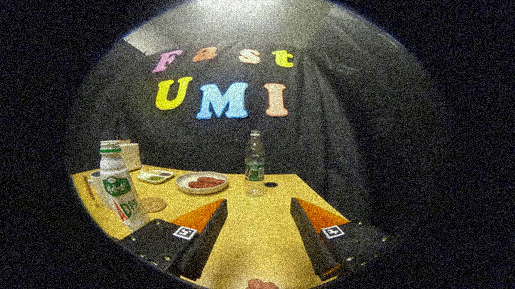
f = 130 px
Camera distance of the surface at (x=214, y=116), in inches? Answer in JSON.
{"result_in": 29.5}
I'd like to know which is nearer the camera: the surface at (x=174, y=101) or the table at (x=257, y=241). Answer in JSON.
{"result": "table at (x=257, y=241)"}
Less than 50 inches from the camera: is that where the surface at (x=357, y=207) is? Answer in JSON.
{"result": true}
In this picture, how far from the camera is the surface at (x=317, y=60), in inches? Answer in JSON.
{"result_in": 30.4}
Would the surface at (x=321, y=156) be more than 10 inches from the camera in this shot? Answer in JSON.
{"result": true}
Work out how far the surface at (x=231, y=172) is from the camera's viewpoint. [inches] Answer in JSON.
{"result_in": 30.4}
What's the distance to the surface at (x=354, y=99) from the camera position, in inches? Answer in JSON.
{"result_in": 26.0}
